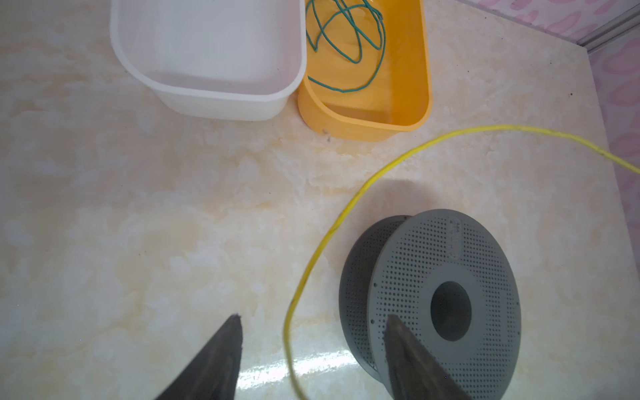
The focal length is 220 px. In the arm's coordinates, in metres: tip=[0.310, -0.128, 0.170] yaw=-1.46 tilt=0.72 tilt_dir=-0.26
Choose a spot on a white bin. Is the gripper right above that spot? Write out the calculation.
White bin: pixel (218, 54)
Where the gripper would land: (265, 279)
Offset right in the picture ≈ -0.062 m
Offset up in the picture ≈ 0.243 m
Picture right, in the arm's axes = (cos(yaw), sin(yaw)) = (cos(-1.46), sin(-1.46)) = (0.111, -0.994)
Picture up, in the arm's axes = (-sin(yaw), cos(yaw)) = (0.994, 0.111)
Move = offset right * picture right + offset up * picture up = -0.062 * (0.111, -0.994) + 0.243 * (0.994, 0.111) = (0.235, 0.089) m
New position = tip + move = (0.310, -0.128) + (0.235, 0.089) = (0.545, -0.039) m
Distance to move = sqrt(0.235^2 + 0.089^2) = 0.251 m
Lined up (within 0.02 m)? 0.251 >= 0.02, so no
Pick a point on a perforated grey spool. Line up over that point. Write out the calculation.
Perforated grey spool: pixel (365, 250)
Where the gripper would land: (265, 279)
Offset right in the picture ≈ 0.119 m
Offset up in the picture ≈ 0.028 m
Picture right, in the arm's axes = (cos(yaw), sin(yaw)) = (cos(-1.46), sin(-1.46)) = (0.111, -0.994)
Picture up, in the arm's axes = (-sin(yaw), cos(yaw)) = (0.994, 0.111)
Move = offset right * picture right + offset up * picture up = 0.119 * (0.111, -0.994) + 0.028 * (0.994, 0.111) = (0.041, -0.115) m
New position = tip + move = (0.310, -0.128) + (0.041, -0.115) = (0.351, -0.243) m
Distance to move = sqrt(0.041^2 + (-0.115)^2) = 0.122 m
Lined up to begin with (within 0.02 m)? 0.122 >= 0.02, so no
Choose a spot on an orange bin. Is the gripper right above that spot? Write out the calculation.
Orange bin: pixel (378, 111)
Where the gripper would land: (265, 279)
Offset right in the picture ≈ 0.153 m
Offset up in the picture ≈ 0.209 m
Picture right, in the arm's axes = (cos(yaw), sin(yaw)) = (cos(-1.46), sin(-1.46)) = (0.111, -0.994)
Picture up, in the arm's axes = (-sin(yaw), cos(yaw)) = (0.994, 0.111)
Move = offset right * picture right + offset up * picture up = 0.153 * (0.111, -0.994) + 0.209 * (0.994, 0.111) = (0.225, -0.129) m
New position = tip + move = (0.310, -0.128) + (0.225, -0.129) = (0.535, -0.257) m
Distance to move = sqrt(0.225^2 + (-0.129)^2) = 0.259 m
Lined up (within 0.02 m)? 0.259 >= 0.02, so no
